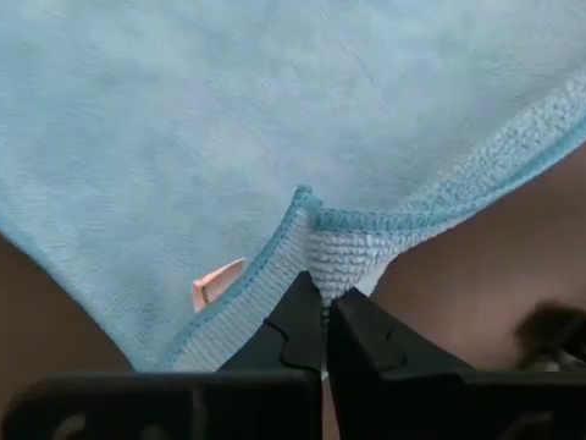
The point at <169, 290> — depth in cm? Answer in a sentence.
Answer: In camera coordinates, the point at <169, 290> has a depth of 18.1 cm.
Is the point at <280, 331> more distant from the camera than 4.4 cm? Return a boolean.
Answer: true
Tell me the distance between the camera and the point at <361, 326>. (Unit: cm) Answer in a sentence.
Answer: From the lens, the point at <361, 326> is about 7.3 cm away.
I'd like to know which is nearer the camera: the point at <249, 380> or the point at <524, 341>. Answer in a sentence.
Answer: When the point at <249, 380> and the point at <524, 341> are compared by distance to the camera, the closer is the point at <249, 380>.
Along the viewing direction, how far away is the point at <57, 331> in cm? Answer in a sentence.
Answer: The distance from the camera to the point at <57, 331> is 18.0 cm.
